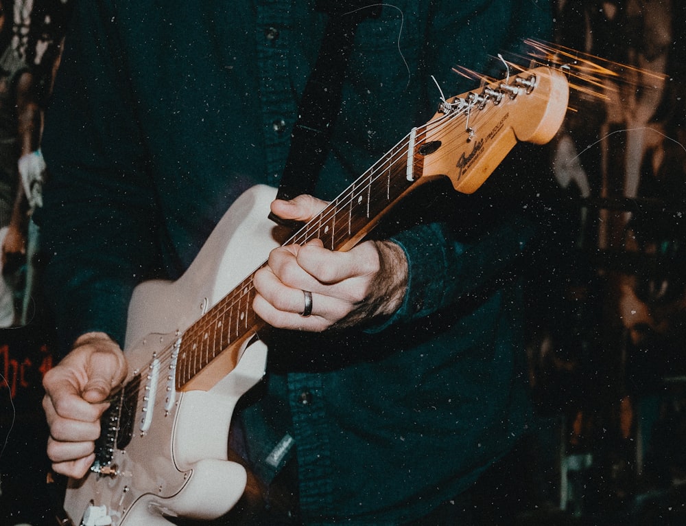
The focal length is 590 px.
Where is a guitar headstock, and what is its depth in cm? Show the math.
Location: (492, 126)
Edge pixels: (422, 171), (566, 82)
Span in pixels = √((566 − 422)² + (171 − 82)²) = 169 px
Real span ≈ 14.5 cm
Distance = focal length × real span ÷ span in pixels = 590 × 14.5 ÷ 169 = 50.6 cm
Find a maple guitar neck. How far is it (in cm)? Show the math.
Location: (381, 187)
Edge pixels: (175, 369), (560, 72)
Span in pixels = √((560 − 175)² + (369 − 72)²) = 486 px
Real span ≈ 46.5 cm
Distance = focal length × real span ÷ span in pixels = 590 × 46.5 ÷ 486 = 56.5 cm
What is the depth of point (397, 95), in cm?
76.0
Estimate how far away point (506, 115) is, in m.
0.482
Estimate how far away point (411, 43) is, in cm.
74.1
